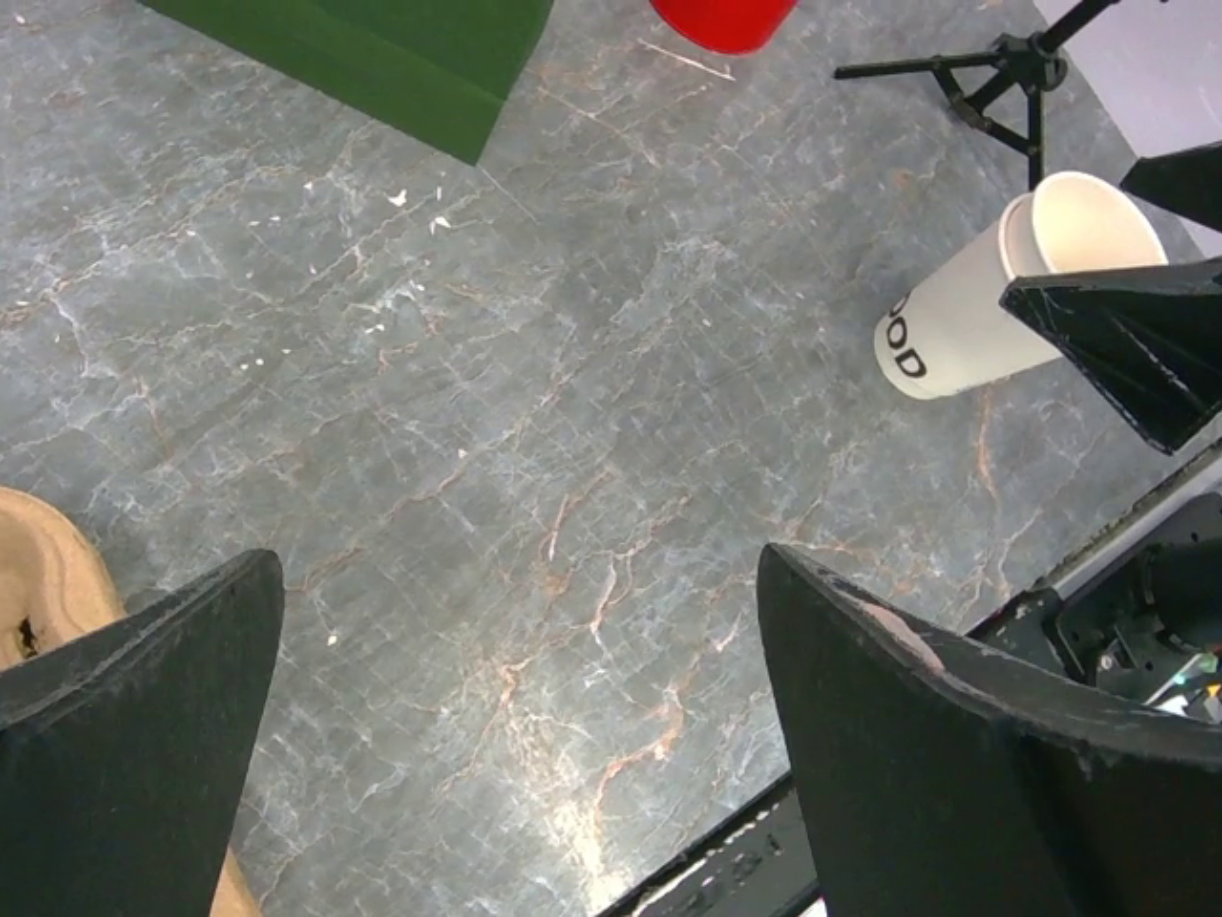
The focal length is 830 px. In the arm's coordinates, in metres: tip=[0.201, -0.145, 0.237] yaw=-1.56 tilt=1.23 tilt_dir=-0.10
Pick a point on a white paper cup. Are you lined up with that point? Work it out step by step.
White paper cup: at (1072, 228)
Where the gripper would land if lowered straight down: (363, 672)
Error right in the picture ≈ 0.338 m
Error up in the picture ≈ 0.218 m
Picture right, in the arm's axes = (cos(yaw), sin(yaw)) = (cos(-1.56), sin(-1.56)) = (0.011, -1.000)
Picture up, in the arm's axes = (-sin(yaw), cos(yaw)) = (1.000, 0.011)
Move = error right × picture right + error up × picture up = 0.338 × (0.011, -1.000) + 0.218 × (1.000, 0.011) = (0.222, -0.336) m
New position = tip + move = (0.201, -0.145) + (0.222, -0.336) = (0.423, -0.481) m
Distance to move = √(0.222² + (-0.336)²) = 0.403 m
Lined up (within 0.02 m)? 0.403 ≥ 0.02, so no
